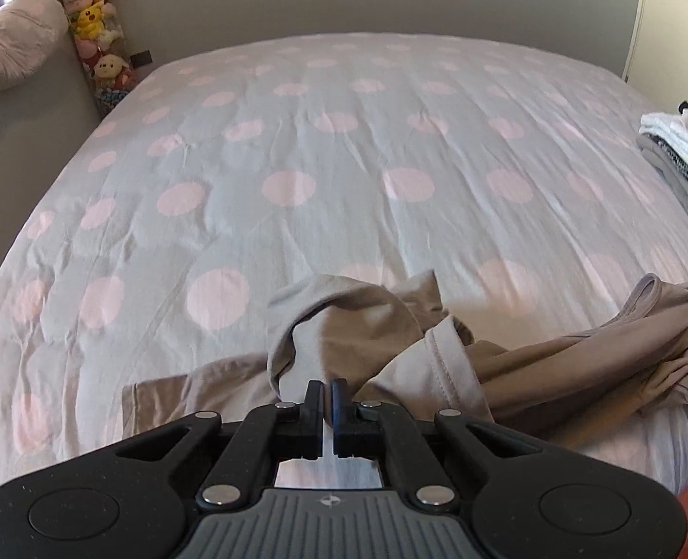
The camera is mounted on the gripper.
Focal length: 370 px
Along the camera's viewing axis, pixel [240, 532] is 46 millimetres out.
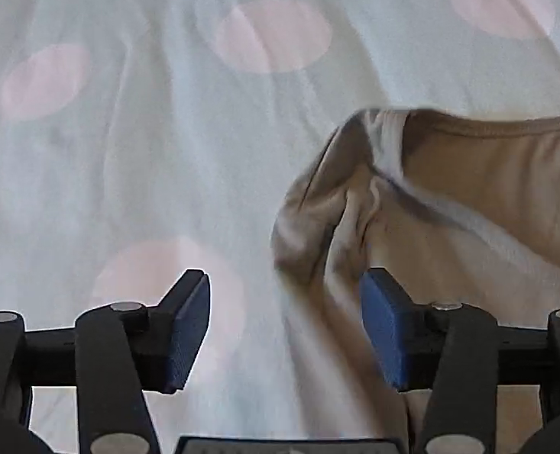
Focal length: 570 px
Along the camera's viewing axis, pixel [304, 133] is 289 millimetres out.
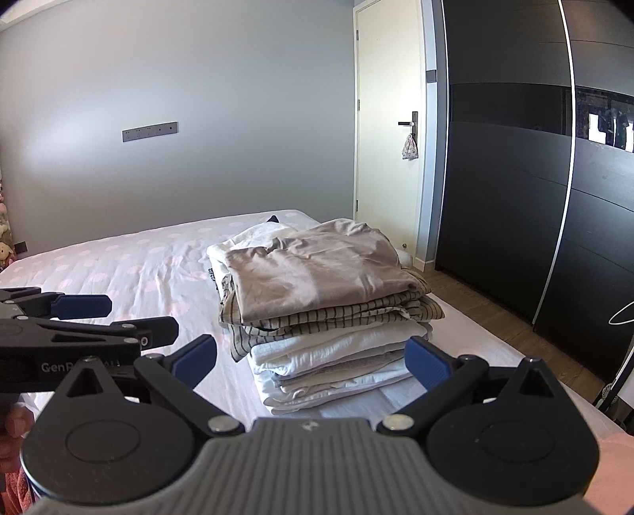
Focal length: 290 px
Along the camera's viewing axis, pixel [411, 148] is 2146 millimetres out.
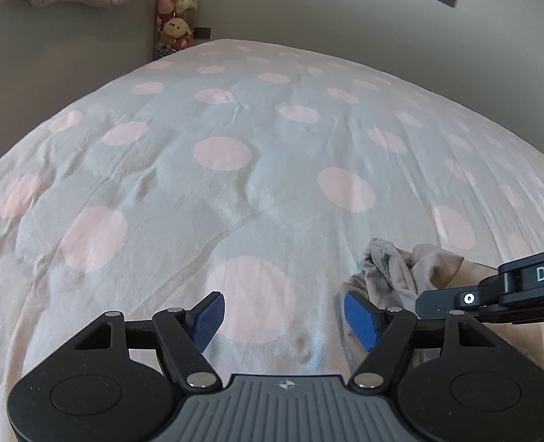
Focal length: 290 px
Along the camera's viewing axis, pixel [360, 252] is 258 millimetres out.
